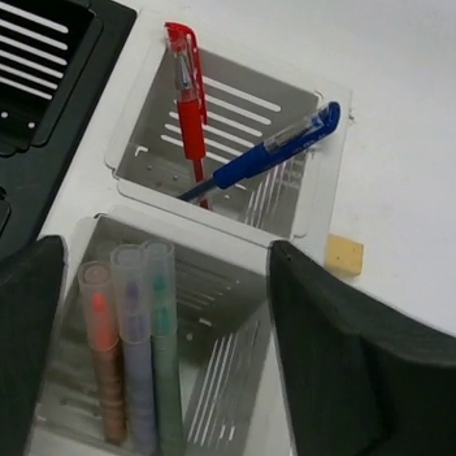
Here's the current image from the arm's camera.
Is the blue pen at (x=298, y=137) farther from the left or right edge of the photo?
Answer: left
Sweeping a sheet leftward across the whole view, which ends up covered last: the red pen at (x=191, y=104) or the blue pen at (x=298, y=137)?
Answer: the red pen
